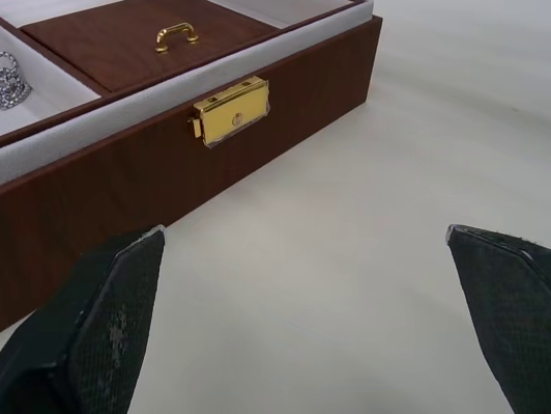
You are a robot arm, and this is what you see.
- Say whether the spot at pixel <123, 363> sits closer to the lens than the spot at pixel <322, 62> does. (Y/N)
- Y
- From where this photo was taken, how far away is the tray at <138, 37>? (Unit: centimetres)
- 16.5 centimeters
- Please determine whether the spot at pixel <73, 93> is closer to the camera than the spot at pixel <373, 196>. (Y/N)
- Y
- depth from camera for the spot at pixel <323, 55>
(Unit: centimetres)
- 19.9 centimeters
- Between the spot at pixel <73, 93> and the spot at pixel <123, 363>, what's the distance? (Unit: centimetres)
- 11.4 centimeters
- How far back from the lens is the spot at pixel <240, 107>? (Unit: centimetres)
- 16.3 centimeters
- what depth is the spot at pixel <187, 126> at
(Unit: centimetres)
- 15.2 centimeters
